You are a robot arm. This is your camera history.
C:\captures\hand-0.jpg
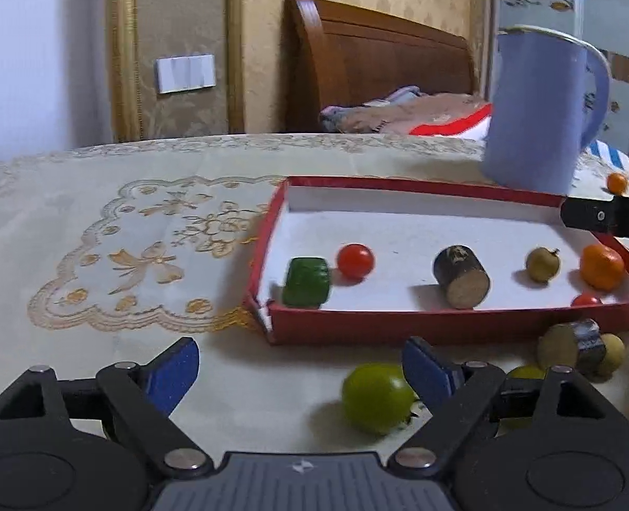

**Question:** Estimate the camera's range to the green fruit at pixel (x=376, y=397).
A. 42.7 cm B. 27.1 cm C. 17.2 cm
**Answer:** C. 17.2 cm

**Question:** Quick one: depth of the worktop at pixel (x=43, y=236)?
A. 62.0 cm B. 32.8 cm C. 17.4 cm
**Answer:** B. 32.8 cm

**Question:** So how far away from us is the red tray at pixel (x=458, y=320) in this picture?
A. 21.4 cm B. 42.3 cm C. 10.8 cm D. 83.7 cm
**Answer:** A. 21.4 cm

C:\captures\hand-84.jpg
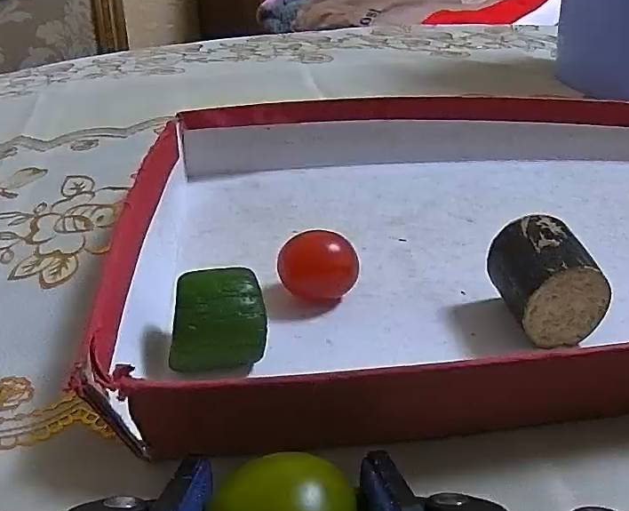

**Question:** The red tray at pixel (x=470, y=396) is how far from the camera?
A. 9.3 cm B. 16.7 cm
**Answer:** B. 16.7 cm

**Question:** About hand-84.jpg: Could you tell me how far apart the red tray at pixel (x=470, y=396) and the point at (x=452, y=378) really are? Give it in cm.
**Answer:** 1.0 cm

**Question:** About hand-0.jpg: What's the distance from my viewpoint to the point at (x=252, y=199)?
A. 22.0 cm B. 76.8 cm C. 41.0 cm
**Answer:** C. 41.0 cm

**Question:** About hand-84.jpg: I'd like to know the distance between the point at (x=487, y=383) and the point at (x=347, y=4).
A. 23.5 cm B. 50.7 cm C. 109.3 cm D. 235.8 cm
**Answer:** C. 109.3 cm

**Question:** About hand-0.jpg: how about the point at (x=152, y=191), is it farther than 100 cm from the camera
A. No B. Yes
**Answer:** A. No

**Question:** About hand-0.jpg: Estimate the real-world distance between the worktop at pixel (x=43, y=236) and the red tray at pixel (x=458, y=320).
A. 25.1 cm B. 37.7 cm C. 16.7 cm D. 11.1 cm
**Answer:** B. 37.7 cm

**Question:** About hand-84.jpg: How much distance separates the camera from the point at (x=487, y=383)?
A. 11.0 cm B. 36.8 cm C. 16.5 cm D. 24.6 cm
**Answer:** C. 16.5 cm

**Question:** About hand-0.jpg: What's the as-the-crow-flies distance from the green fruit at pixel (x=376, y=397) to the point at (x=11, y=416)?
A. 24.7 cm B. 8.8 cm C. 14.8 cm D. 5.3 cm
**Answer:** C. 14.8 cm

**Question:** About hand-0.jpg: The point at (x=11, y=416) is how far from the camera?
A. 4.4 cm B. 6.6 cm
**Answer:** B. 6.6 cm

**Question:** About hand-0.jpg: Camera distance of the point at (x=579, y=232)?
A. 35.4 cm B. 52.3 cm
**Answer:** A. 35.4 cm

